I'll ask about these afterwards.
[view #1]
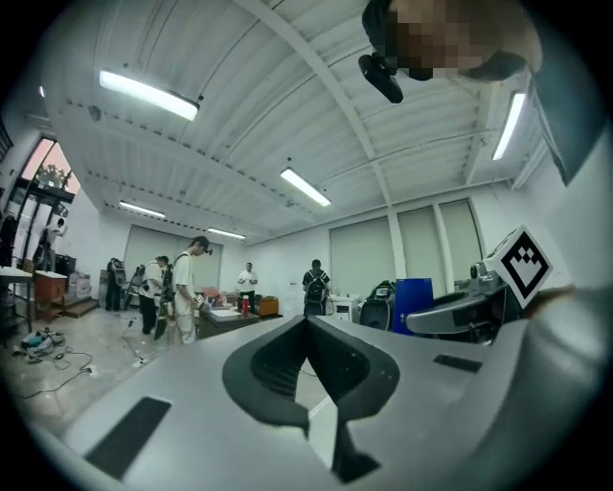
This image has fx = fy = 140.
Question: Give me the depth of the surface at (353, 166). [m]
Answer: 2.2

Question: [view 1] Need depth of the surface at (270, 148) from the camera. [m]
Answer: 1.9

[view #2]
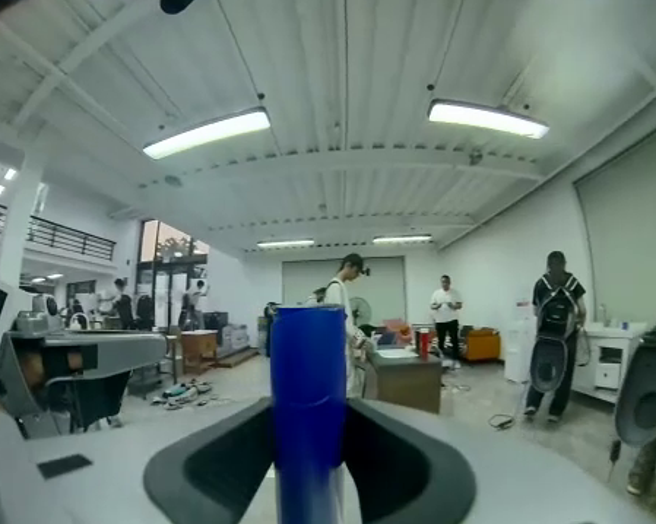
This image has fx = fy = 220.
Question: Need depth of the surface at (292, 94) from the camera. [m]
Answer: 1.7

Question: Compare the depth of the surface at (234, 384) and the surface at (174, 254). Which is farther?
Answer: surface at (174, 254)

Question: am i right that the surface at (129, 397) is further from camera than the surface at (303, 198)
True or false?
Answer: False

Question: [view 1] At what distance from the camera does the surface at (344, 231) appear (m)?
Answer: 4.0

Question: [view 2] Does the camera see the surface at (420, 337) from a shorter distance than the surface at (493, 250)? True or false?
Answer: True

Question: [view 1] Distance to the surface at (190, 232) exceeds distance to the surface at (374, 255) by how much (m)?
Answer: 0.8

